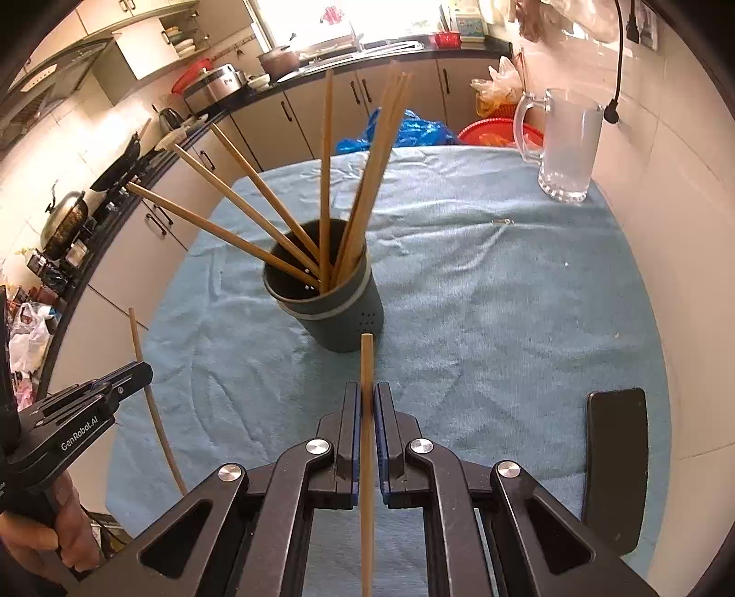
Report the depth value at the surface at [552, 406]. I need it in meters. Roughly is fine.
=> 0.19 m.
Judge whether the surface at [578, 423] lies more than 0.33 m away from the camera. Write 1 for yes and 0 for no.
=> 0
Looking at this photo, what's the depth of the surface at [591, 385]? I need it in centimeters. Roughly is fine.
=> Its depth is about 19 cm.
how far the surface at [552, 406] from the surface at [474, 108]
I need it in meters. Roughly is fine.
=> It's about 1.32 m.
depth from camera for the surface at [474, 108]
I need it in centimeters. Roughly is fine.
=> It's roughly 95 cm from the lens.
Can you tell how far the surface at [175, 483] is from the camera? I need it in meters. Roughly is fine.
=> Roughly 0.23 m from the viewpoint.
